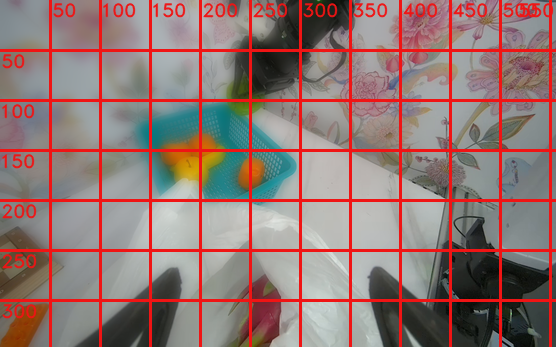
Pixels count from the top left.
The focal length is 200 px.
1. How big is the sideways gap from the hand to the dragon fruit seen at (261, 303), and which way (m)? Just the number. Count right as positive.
-0.017
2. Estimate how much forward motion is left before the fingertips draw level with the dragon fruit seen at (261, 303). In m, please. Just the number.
0.102
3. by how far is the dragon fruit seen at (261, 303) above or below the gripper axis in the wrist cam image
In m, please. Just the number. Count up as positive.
-0.189
